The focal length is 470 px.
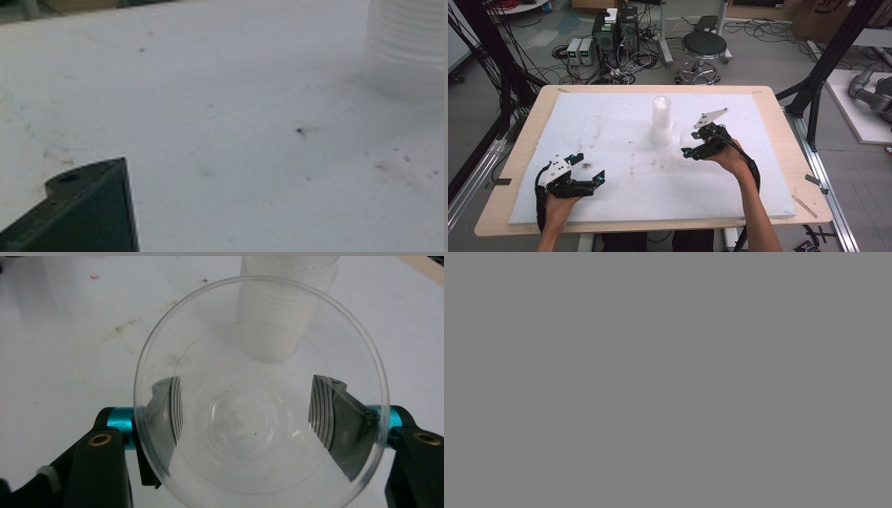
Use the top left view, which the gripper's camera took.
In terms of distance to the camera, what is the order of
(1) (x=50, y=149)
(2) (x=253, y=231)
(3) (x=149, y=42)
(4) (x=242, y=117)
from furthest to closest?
(3) (x=149, y=42) > (4) (x=242, y=117) > (1) (x=50, y=149) > (2) (x=253, y=231)

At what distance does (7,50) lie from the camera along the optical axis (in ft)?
1.176

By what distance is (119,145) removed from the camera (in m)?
0.247

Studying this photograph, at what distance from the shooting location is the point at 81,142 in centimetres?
24.9

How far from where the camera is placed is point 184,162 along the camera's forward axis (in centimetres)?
23.1

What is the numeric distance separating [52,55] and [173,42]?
82mm

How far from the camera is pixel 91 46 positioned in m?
0.366

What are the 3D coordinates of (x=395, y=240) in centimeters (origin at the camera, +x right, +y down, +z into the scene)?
(6.9, 4.6, 17.6)

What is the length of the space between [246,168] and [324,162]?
0.125 feet

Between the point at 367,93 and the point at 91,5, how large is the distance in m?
1.698

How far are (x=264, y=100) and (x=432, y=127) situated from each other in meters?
0.101

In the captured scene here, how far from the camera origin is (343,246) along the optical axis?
0.574 ft

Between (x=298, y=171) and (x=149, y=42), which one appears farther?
(x=149, y=42)

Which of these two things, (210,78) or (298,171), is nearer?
(298,171)

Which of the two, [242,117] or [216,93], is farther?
[216,93]

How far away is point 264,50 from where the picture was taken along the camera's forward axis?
35.6 cm

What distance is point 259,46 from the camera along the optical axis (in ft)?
1.188

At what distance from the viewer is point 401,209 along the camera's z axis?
192 millimetres

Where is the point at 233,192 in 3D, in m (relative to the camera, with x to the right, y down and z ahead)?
(0.006, 0.030, 0.209)

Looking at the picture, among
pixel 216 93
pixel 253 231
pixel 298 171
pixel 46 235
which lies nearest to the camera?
pixel 46 235

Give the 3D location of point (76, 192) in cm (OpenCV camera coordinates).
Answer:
(-2.3, 1.1, 8.2)

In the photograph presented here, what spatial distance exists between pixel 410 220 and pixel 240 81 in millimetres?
157

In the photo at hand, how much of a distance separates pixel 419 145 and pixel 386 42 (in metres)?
0.072
